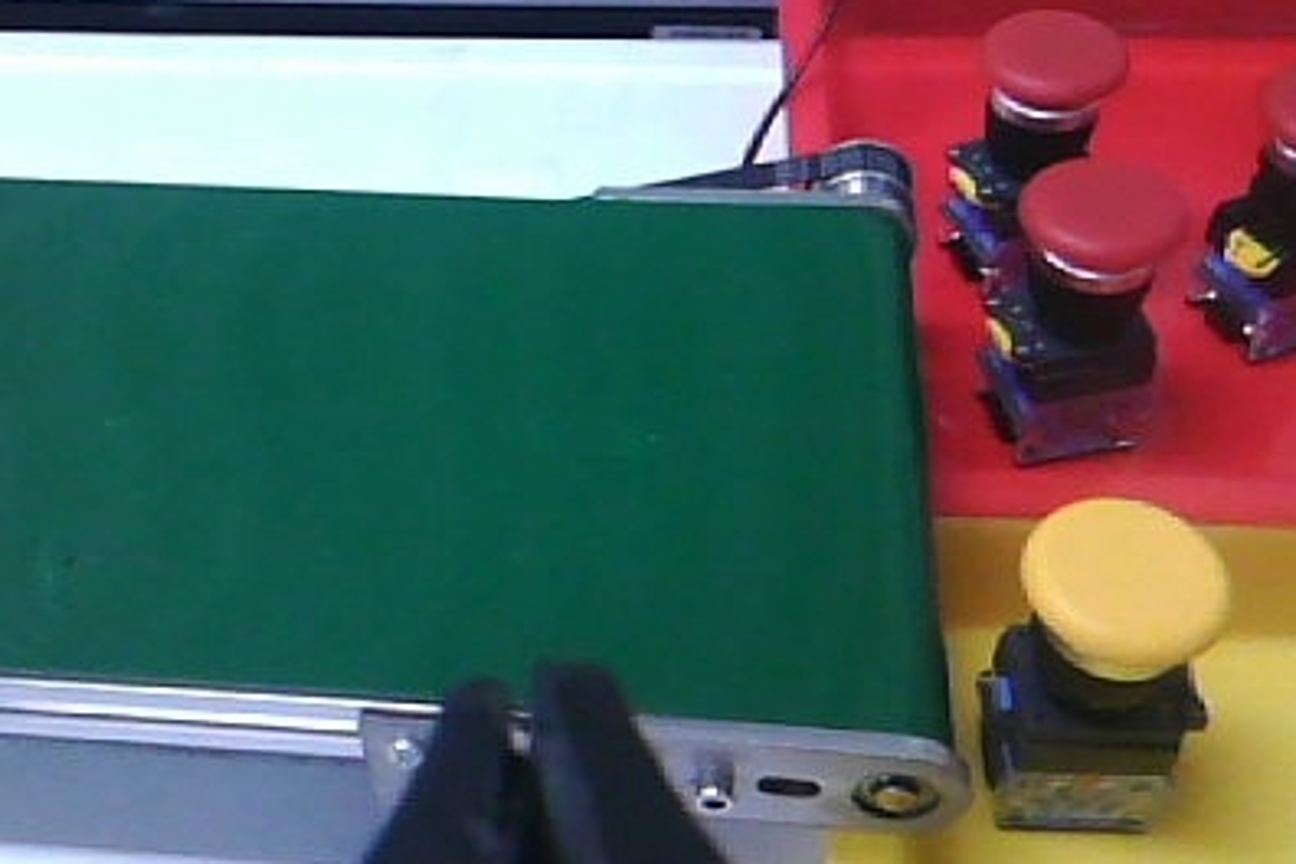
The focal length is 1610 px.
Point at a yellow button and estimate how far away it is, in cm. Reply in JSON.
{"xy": [1124, 580], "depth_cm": 30.4}
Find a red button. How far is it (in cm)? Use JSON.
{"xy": [1052, 57], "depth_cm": 42.0}
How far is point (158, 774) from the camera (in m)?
0.372
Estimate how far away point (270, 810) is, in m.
0.364
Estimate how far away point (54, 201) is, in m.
0.411
